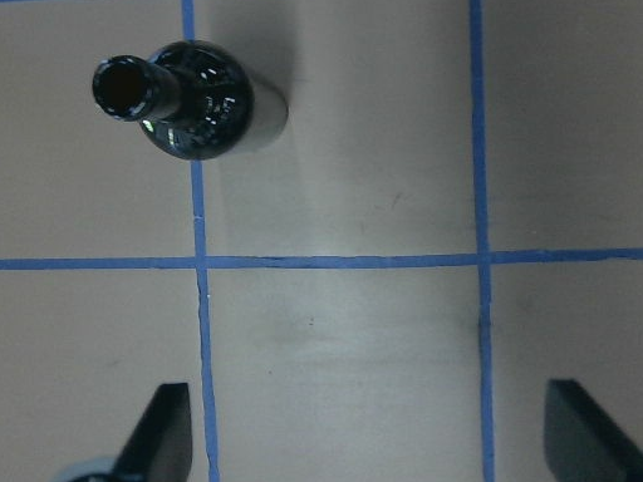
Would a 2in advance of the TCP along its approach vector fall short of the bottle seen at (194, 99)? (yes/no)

Yes.

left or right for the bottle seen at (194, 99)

Left.

